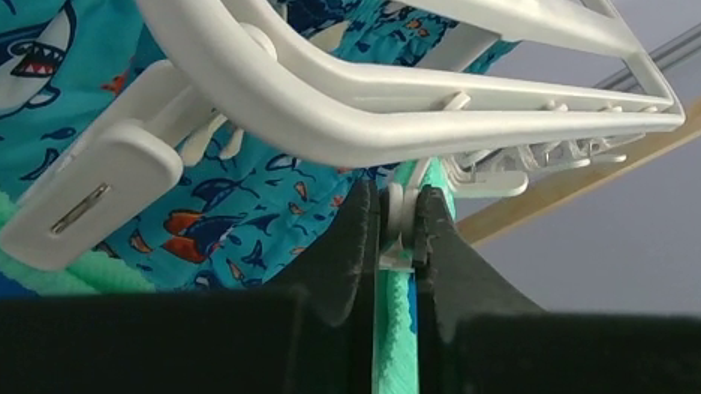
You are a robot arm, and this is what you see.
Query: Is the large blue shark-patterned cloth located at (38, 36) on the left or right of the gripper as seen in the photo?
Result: left
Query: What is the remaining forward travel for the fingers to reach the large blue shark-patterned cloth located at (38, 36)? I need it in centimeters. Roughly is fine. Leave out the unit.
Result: 7
